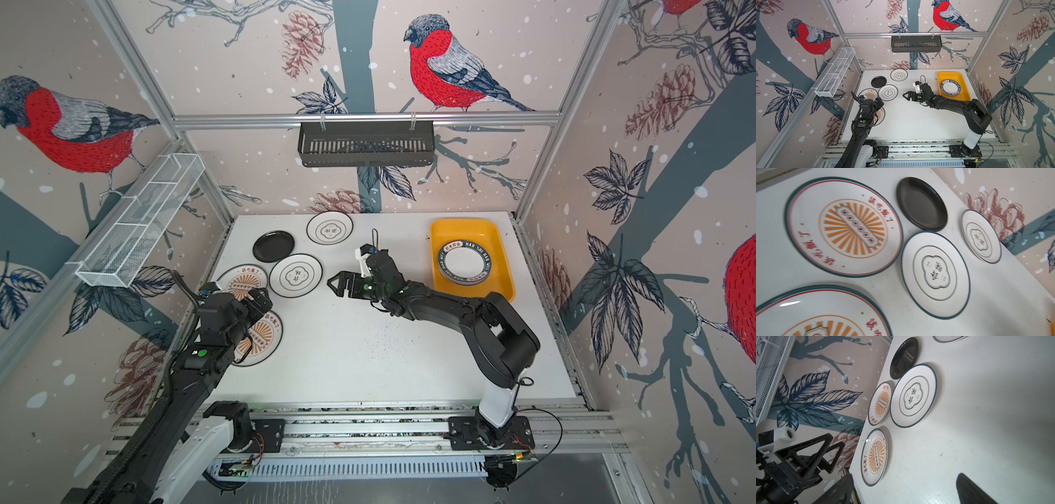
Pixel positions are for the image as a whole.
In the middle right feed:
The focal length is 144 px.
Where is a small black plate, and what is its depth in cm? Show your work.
Location: (921, 203)
Edges: (899, 182), (943, 227)
Size in pixels = sqrt((943 - 899)^2 + (227 - 182)^2) = 63 px
Physical size ≈ 14.7 cm
Depth = focal length * physical size / size in pixels = 144 * 14.7 / 63 = 33.6 cm
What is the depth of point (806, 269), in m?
0.199
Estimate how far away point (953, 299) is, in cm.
30.8
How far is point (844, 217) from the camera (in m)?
0.251
